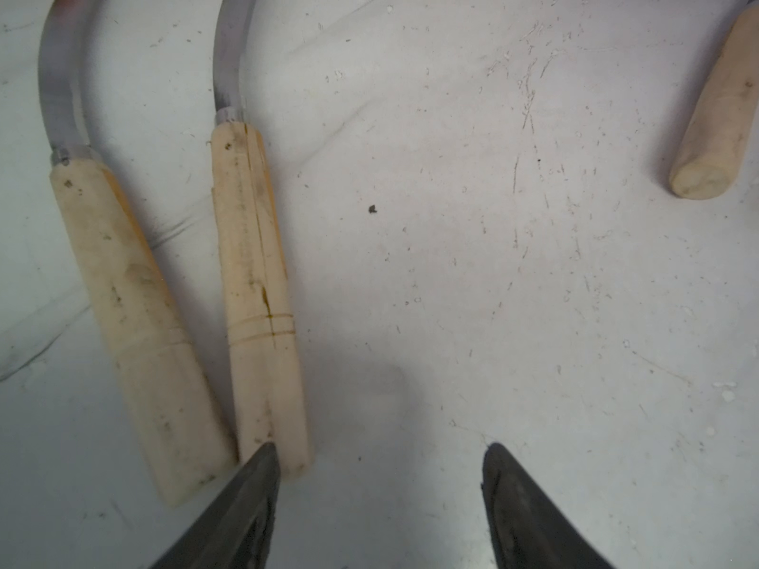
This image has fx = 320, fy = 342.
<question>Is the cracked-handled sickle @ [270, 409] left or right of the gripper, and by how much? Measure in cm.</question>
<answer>4.0 centimeters left.</answer>
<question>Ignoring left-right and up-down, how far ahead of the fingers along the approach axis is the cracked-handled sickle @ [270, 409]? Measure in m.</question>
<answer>Approximately 0.016 meters.</answer>
